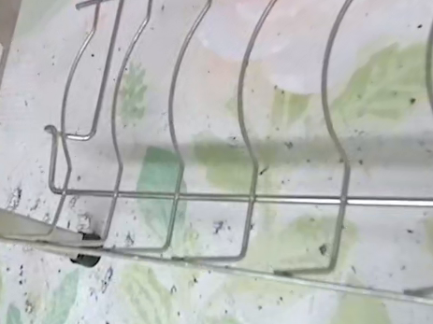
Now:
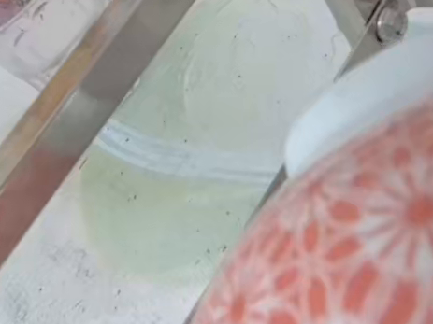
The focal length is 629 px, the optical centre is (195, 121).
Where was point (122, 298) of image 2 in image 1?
[22, 51]
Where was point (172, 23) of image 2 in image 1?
out of view
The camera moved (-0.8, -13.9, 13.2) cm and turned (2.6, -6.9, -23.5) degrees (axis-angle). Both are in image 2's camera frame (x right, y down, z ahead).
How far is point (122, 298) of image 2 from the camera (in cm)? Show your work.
Match in image 1: (22, 51)
Lens distortion: small, but non-square pixels can throw off triangulation
Estimated depth ≈ 30.7 cm
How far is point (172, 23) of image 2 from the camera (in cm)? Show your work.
Match in image 1: out of view, so can't triangulate
Estimated depth ≈ 14.9 cm
